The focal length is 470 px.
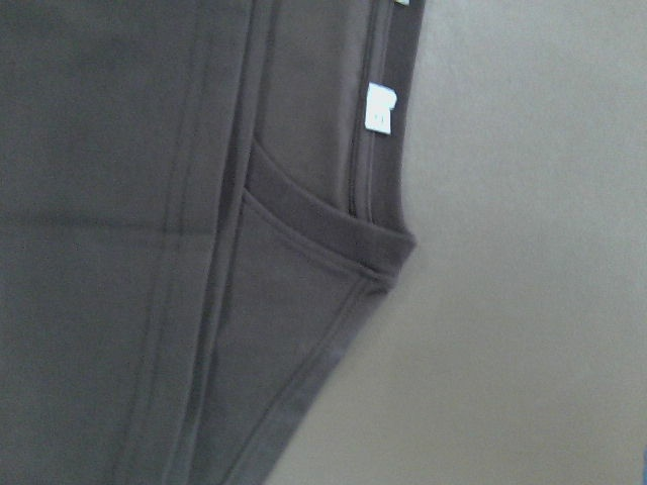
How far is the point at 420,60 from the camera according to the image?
214mm

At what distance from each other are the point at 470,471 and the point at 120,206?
0.633 ft

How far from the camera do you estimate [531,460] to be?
220 mm

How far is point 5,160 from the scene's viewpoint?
0.593ft

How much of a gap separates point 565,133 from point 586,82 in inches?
1.14

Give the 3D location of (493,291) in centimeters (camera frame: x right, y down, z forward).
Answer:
(7.9, 2.4, 21.8)

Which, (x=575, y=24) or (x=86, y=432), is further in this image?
(x=575, y=24)

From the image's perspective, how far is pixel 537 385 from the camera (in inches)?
8.71

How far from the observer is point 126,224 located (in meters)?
0.19

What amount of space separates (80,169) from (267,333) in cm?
10.0

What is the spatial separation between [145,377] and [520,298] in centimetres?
17.0

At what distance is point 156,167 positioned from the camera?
0.19m

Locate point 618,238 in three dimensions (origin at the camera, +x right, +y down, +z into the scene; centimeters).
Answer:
(14.5, -0.1, 23.0)

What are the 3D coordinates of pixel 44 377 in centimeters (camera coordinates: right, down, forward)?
(-10.9, 5.3, 18.1)

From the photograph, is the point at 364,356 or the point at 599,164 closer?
the point at 364,356

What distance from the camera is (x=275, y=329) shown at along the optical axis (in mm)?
198

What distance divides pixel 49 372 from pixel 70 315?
23 millimetres

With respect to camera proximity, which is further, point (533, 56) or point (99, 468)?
point (533, 56)

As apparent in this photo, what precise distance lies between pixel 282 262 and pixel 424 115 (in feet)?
0.30

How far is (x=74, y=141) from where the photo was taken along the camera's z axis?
0.607 feet

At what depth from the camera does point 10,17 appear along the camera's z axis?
182mm
